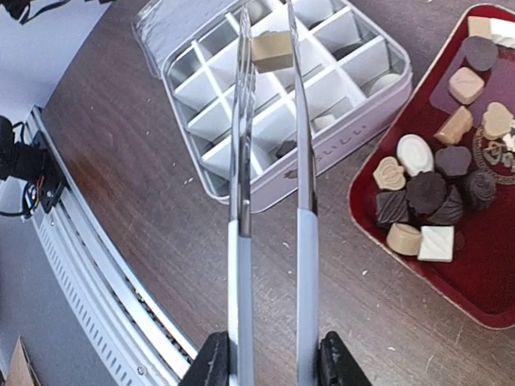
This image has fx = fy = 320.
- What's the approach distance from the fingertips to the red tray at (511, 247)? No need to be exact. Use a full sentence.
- The fingertips would draw even with the red tray at (511, 247) after a forward move of 0.09 m.
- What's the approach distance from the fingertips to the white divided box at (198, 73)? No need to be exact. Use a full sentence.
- The fingertips would draw even with the white divided box at (198, 73) after a forward move of 0.24 m.
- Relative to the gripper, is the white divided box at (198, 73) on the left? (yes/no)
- Yes.
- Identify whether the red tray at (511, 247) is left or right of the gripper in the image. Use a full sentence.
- Compared with the jaws, the red tray at (511, 247) is off to the right.
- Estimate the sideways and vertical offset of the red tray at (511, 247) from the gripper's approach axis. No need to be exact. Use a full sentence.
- It's 0.18 m right and 0.04 m down in the gripper's frame.
